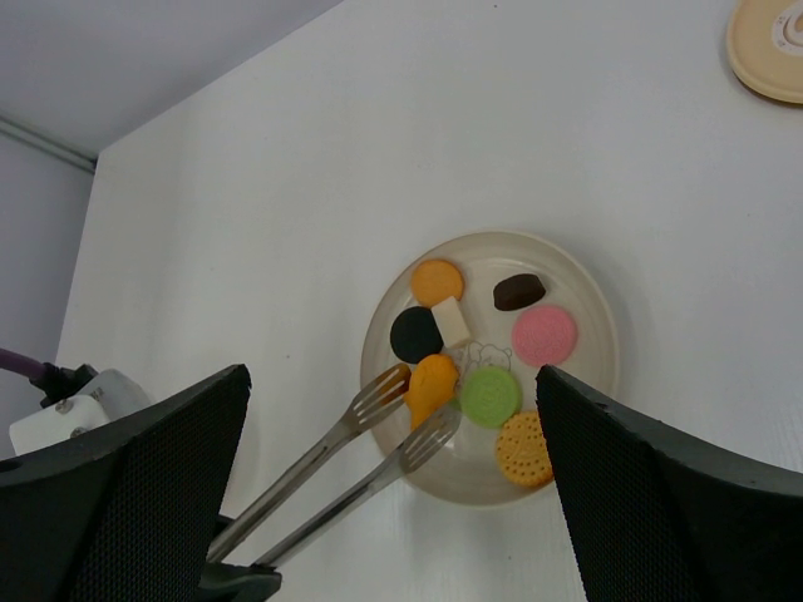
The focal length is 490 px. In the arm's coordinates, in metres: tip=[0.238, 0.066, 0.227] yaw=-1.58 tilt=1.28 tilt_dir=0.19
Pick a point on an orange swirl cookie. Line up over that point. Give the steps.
Orange swirl cookie: at (522, 458)
Spot straight below the gripper: (574, 431)
Error right in the image ≈ -0.030 m
Error up in the image ≈ -0.017 m
Image right, in the arm's axes = (cos(yaw), sin(yaw)) = (cos(-1.58), sin(-1.58)) = (-0.009, -1.000)
Image up, in the arm's axes = (-sin(yaw), cos(yaw)) = (1.000, -0.009)
Move = error right × image right + error up × image up = -0.030 × (-0.009, -1.000) + (-0.017) × (1.000, -0.009) = (-0.017, 0.030) m
Target = tip + move = (0.238, 0.066) + (-0.017, 0.030) = (0.221, 0.096) m
Length of the move = √((-0.017)² + 0.030²) = 0.034 m
Lined up before the move (within 0.02 m)? 0.034 ≥ 0.02, so no
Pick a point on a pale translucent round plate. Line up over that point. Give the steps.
Pale translucent round plate: at (461, 475)
Spot straight below the gripper: (574, 431)
Error right in the image ≈ -0.080 m
Error up in the image ≈ -0.028 m
Image right, in the arm's axes = (cos(yaw), sin(yaw)) = (cos(-1.58), sin(-1.58)) = (-0.009, -1.000)
Image up, in the arm's axes = (-sin(yaw), cos(yaw)) = (1.000, -0.009)
Move = error right × image right + error up × image up = -0.080 × (-0.009, -1.000) + (-0.028) × (1.000, -0.009) = (-0.027, 0.080) m
Target = tip + move = (0.238, 0.066) + (-0.027, 0.080) = (0.211, 0.146) m
Length of the move = √((-0.027)² + 0.080²) = 0.084 m
Lined up before the move (within 0.02 m)? 0.084 ≥ 0.02, so no
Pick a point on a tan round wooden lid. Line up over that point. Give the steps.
Tan round wooden lid: at (765, 30)
Spot straight below the gripper: (574, 431)
Error right in the image ≈ 0.153 m
Error up in the image ≈ 0.242 m
Image right, in the arm's axes = (cos(yaw), sin(yaw)) = (cos(-1.58), sin(-1.58)) = (-0.009, -1.000)
Image up, in the arm's axes = (-sin(yaw), cos(yaw)) = (1.000, -0.009)
Move = error right × image right + error up × image up = 0.153 × (-0.009, -1.000) + 0.242 × (1.000, -0.009) = (0.241, -0.155) m
Target = tip + move = (0.238, 0.066) + (0.241, -0.155) = (0.479, -0.089) m
Length of the move = √(0.241² + (-0.155)²) = 0.287 m
Lined up before the move (within 0.02 m)? 0.287 ≥ 0.02, so no
